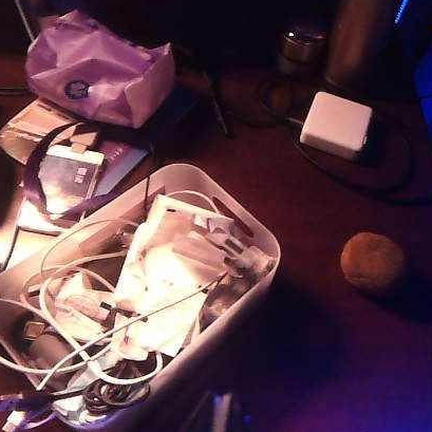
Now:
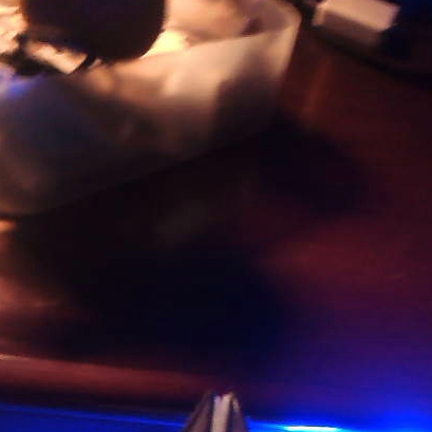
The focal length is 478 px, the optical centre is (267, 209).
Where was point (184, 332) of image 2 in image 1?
out of view
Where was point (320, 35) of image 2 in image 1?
[304, 154]
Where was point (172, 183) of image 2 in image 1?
[203, 378]
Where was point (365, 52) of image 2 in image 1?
[343, 169]
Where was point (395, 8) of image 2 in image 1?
[367, 116]
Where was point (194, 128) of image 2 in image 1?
[213, 341]
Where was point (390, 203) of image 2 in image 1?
[358, 357]
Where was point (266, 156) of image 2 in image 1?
[266, 330]
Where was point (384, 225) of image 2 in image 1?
[354, 382]
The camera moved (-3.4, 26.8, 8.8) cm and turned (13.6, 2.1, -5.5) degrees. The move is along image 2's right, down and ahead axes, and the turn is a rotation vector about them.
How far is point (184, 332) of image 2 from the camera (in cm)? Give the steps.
Match in image 1: out of view, so can't triangulate
Estimated depth ≈ 23.7 cm
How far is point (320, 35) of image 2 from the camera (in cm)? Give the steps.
Match in image 1: (304, 154)
Lens distortion: small
With the camera's turn undone = (304, 154) rotated by (-13.6, -2.1, 5.5) degrees = (286, 271)
Parallax in y = 271 - 35 = 236 px
Pixels from centre = 271 - 209 = 62 px
Depth = (focal length × move down - pixels from centre × move ahead) / parallax = (478 × 26.8 - 62 × 8.8) / 236 = (12810.4 - 545.6) / 236 = 12264.8 / 236 = 52.0 cm
